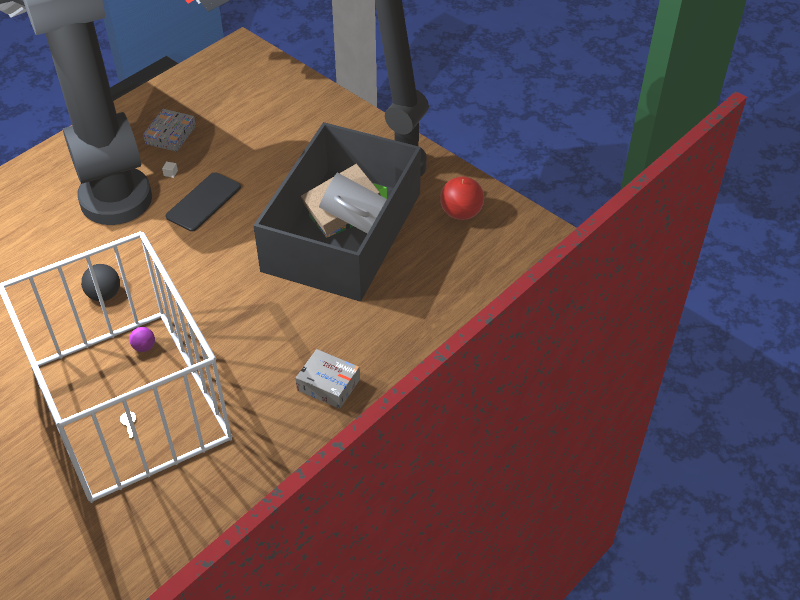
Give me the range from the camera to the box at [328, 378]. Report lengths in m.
approx. 1.79 m
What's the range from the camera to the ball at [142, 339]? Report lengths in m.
approx. 1.84 m
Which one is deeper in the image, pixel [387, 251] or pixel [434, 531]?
pixel [387, 251]
